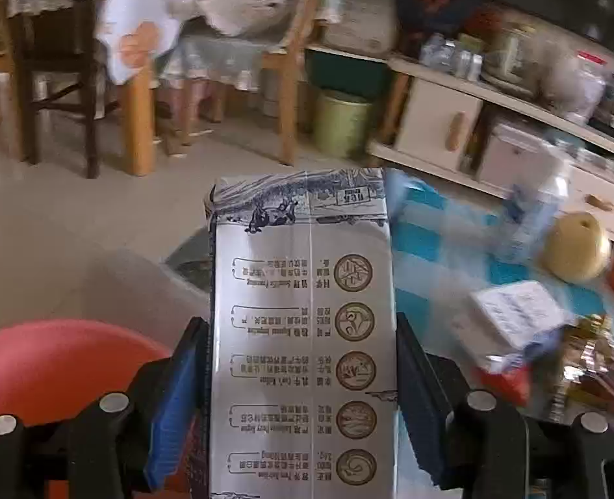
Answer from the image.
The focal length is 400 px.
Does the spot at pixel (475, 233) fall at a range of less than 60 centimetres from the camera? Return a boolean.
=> True
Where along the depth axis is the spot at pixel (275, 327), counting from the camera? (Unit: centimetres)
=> It's roughly 11 centimetres from the lens.
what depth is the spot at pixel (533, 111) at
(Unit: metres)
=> Maybe 1.15 metres.
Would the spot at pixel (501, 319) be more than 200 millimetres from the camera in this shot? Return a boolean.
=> True
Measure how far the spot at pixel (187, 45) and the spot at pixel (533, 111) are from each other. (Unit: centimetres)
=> It comes to 120 centimetres.
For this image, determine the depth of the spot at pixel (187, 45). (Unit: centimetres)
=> Roughly 117 centimetres from the viewpoint.
